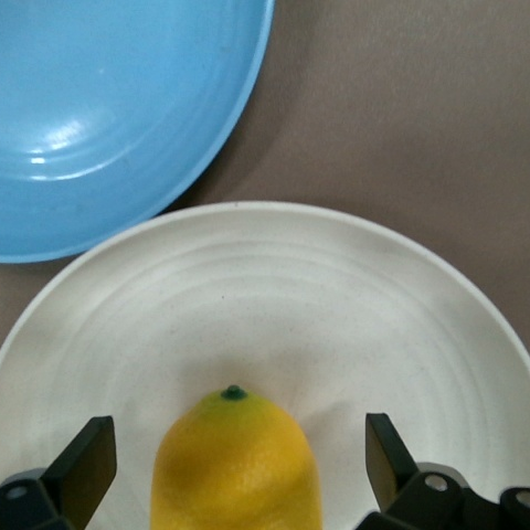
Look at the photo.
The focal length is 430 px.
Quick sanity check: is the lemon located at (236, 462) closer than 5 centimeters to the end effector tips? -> yes
